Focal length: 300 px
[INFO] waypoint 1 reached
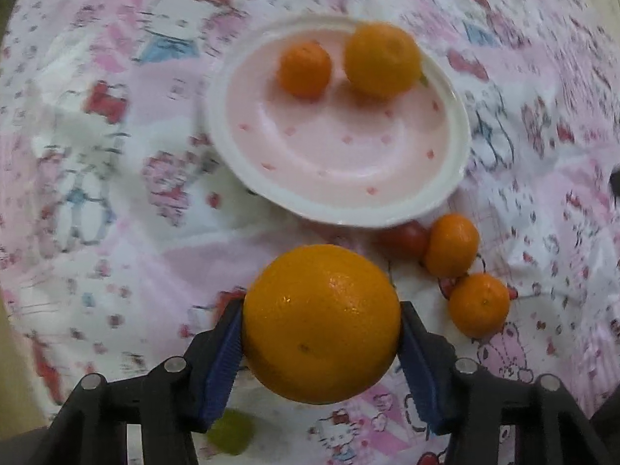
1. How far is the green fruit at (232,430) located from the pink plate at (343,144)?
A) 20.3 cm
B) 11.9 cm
A) 20.3 cm
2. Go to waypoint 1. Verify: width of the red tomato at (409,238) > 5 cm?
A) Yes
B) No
B) No
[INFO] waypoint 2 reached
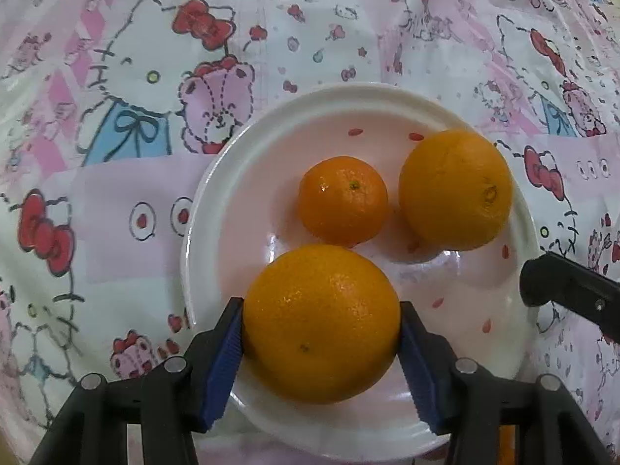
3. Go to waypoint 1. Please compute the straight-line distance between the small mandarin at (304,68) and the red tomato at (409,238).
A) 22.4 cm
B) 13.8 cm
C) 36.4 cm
B) 13.8 cm
